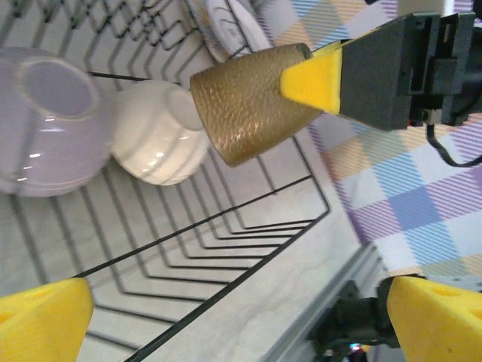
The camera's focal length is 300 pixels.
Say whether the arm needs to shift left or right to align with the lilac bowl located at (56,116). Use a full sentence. Compared with the jaws, the lilac bowl located at (56,116) is off to the left.
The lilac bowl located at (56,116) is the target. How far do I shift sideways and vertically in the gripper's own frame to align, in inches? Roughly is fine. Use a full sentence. To center the lilac bowl located at (56,116) on the tool axis, the gripper moves 5 in to the left and 1 in up.
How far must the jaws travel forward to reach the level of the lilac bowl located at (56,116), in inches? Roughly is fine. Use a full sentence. The axial distance from the jaws to the lilac bowl located at (56,116) is 5 in.
